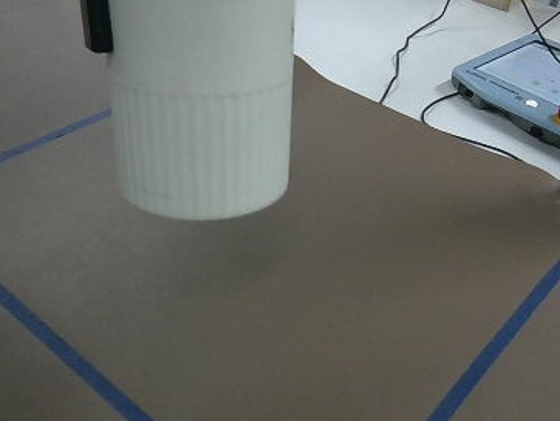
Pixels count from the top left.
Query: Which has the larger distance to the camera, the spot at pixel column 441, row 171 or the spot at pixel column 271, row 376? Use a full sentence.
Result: From the camera's viewpoint, the farther of the spot at pixel column 441, row 171 and the spot at pixel column 271, row 376 is the spot at pixel column 441, row 171.
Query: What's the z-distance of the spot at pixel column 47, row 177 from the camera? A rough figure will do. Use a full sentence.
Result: The range from the camera to the spot at pixel column 47, row 177 is 576 mm.
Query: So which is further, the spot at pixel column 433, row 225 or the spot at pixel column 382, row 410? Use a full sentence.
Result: Between the spot at pixel column 433, row 225 and the spot at pixel column 382, row 410, the more distant from the lens is the spot at pixel column 433, row 225.
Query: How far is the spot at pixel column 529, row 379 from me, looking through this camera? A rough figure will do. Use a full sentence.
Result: Looking through the camera, the spot at pixel column 529, row 379 is about 445 mm away.
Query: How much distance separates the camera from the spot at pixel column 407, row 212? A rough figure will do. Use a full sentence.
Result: Relative to the camera, the spot at pixel column 407, row 212 sits at a depth of 571 mm.
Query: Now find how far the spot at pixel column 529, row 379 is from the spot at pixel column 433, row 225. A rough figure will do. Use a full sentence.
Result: As the crow flies, the spot at pixel column 433, row 225 to the spot at pixel column 529, row 379 is 152 mm.
